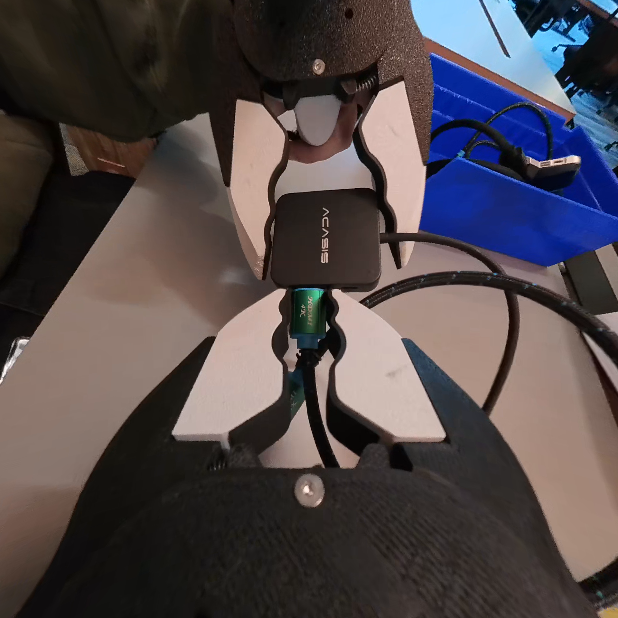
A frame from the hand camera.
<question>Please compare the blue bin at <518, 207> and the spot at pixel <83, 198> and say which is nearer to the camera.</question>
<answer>The spot at pixel <83, 198> is closest.</answer>
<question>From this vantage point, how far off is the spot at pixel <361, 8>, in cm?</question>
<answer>The depth is 11.4 centimetres.</answer>
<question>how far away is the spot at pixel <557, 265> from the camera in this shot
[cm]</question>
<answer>I'd say 41.0 centimetres.</answer>
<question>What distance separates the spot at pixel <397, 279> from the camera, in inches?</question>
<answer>Estimated at 11.8 inches.</answer>
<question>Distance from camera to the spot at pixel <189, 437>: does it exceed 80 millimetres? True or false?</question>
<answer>false</answer>
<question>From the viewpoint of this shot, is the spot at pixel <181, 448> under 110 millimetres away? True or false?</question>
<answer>true</answer>
